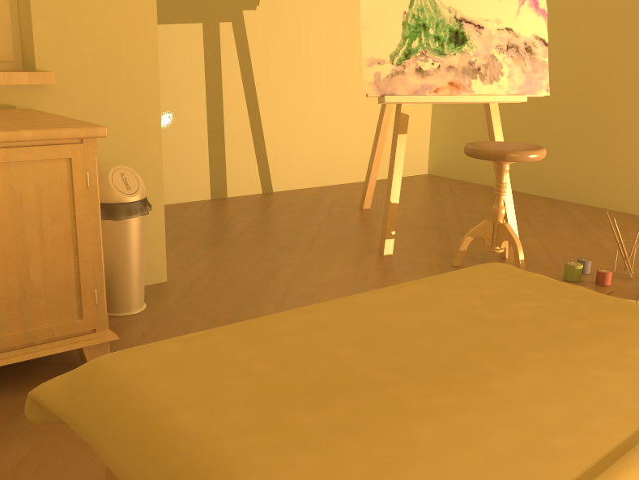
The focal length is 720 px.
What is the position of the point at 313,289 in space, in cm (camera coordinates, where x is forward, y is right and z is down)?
(292, -2, 20)

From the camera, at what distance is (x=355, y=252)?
3.47 m

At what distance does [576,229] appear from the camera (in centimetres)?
405

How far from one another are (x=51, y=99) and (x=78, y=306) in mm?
885

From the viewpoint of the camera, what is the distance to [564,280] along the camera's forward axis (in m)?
3.11

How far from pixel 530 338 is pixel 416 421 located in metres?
0.41

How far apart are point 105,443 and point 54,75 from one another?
69.7 inches

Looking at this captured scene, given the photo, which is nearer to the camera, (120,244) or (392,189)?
(120,244)

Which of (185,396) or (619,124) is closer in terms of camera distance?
(185,396)

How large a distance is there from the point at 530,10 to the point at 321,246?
158cm

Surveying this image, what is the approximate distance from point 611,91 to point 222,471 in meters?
4.28

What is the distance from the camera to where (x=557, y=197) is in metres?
4.91

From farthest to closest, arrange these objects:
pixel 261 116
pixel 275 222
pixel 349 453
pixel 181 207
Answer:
1. pixel 261 116
2. pixel 181 207
3. pixel 275 222
4. pixel 349 453

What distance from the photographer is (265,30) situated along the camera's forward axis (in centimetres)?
462

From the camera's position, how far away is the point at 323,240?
369 cm

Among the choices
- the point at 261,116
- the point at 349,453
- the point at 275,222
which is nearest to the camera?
the point at 349,453

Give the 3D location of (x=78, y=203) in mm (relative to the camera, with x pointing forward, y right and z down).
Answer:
(1960, -657, -98)

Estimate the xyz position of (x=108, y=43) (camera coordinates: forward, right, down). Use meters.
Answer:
(2.61, -0.76, -0.71)

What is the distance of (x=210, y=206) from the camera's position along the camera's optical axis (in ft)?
14.5

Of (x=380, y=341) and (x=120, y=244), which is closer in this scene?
(x=380, y=341)

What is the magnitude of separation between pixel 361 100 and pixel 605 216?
187 cm

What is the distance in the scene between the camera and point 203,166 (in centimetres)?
455

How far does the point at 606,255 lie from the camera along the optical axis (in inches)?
139
